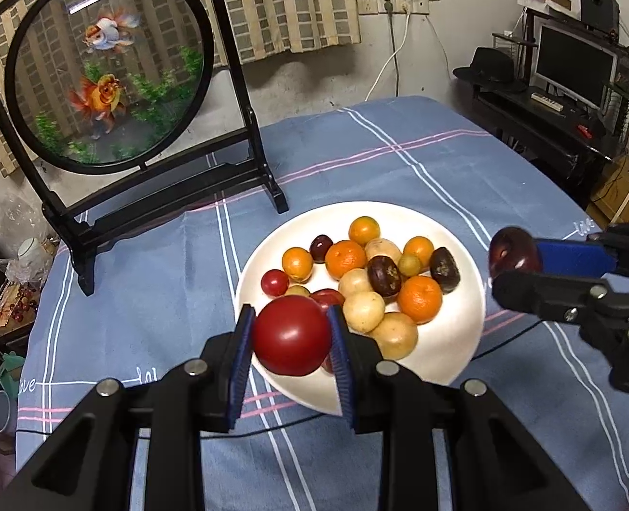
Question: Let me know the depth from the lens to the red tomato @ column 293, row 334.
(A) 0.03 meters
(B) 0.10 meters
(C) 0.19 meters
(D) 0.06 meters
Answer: B

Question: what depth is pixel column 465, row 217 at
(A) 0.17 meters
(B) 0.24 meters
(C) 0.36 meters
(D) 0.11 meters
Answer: C

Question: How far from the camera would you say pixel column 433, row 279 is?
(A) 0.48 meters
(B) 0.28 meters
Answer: B

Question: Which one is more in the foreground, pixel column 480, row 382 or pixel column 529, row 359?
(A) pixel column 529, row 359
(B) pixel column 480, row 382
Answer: B

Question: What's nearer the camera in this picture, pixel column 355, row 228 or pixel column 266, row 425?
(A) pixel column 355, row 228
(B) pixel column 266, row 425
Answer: B

